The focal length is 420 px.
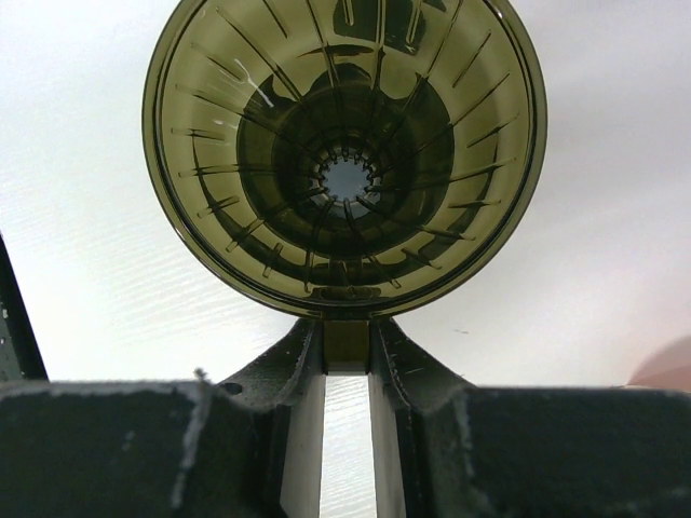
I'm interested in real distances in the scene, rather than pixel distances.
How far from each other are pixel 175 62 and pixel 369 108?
0.076m

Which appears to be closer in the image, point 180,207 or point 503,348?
point 180,207

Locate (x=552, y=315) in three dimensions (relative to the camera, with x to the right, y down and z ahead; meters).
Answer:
(0.152, 0.041, 0.317)

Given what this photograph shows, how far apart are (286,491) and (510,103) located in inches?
4.31

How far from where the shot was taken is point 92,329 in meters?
0.317

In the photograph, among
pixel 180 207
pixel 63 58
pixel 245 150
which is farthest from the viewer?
pixel 63 58

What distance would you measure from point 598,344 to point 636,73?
20.7cm

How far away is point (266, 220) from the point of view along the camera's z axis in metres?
0.154

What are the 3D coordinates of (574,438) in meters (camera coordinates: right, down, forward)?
(0.017, 0.014, 0.032)

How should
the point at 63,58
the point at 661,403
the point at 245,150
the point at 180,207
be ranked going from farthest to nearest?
the point at 63,58, the point at 245,150, the point at 180,207, the point at 661,403

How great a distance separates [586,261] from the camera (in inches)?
12.48

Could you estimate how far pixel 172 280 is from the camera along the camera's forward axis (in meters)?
0.317

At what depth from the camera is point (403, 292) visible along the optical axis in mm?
120

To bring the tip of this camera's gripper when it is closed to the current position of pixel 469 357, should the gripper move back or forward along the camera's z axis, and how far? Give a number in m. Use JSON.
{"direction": "forward", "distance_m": 0.168}

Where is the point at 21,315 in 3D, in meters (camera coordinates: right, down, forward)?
(-0.250, 0.041, 0.317)

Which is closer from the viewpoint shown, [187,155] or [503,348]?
[187,155]

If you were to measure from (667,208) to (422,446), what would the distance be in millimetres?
360

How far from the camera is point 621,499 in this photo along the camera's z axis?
0.029m

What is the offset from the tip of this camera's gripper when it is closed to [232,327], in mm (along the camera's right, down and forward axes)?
(-87, 33, 168)

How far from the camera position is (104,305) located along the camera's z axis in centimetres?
31.7

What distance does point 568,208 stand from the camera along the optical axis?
316mm

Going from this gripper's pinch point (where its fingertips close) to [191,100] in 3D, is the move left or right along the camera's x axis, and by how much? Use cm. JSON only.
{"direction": "left", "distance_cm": 4.7}

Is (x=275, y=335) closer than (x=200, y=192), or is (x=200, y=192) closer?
(x=200, y=192)

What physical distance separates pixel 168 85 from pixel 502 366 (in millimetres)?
290

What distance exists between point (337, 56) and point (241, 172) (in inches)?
2.14

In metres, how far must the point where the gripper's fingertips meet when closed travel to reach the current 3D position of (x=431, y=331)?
0.182

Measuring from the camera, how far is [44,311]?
1.040 ft
